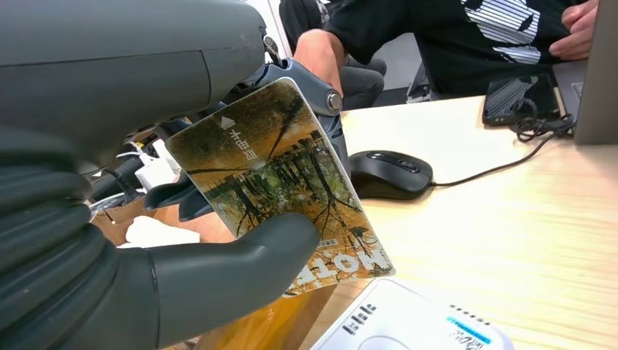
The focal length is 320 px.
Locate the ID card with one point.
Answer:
[280, 182]

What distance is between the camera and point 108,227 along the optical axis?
30.2cm
